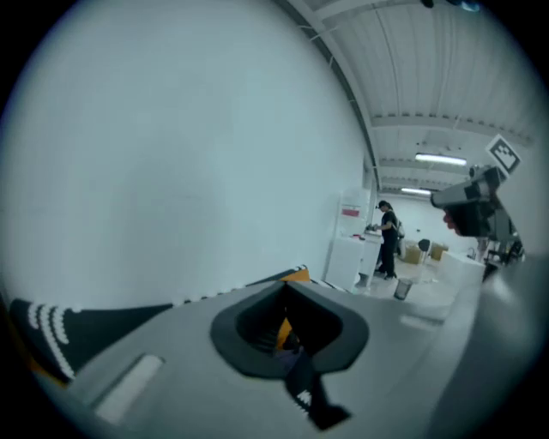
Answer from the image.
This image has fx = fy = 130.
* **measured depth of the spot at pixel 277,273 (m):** 0.75
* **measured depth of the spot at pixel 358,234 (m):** 1.21
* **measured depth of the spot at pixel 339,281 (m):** 1.22
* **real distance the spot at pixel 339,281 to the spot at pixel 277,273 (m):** 0.88
